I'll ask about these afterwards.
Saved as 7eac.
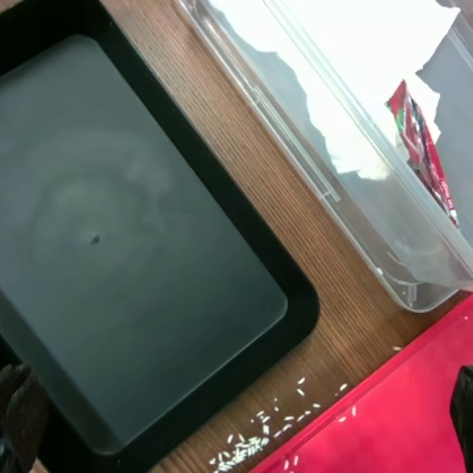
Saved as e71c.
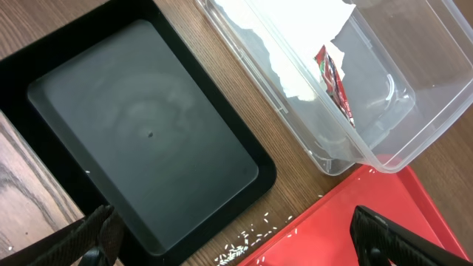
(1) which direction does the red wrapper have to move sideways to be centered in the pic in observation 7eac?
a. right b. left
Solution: b.
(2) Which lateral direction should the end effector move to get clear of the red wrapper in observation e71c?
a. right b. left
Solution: b.
